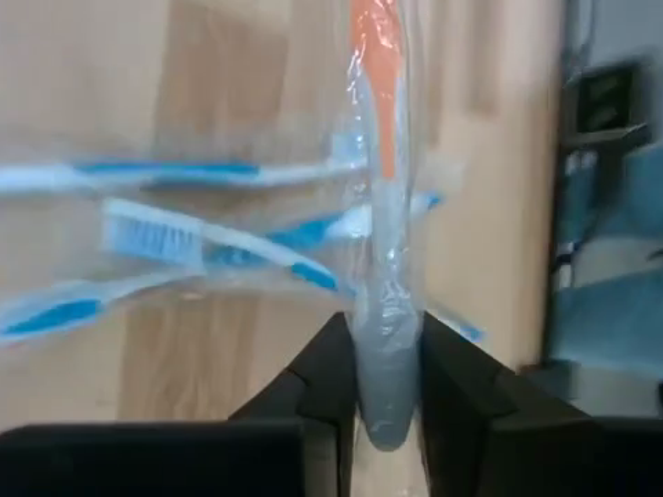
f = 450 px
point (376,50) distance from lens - 9 centimetres
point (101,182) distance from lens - 14 centimetres
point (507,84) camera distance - 26 centimetres
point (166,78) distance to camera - 16 centimetres
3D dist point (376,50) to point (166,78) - 9 centimetres
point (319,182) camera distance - 19 centimetres
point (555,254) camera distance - 28 centimetres
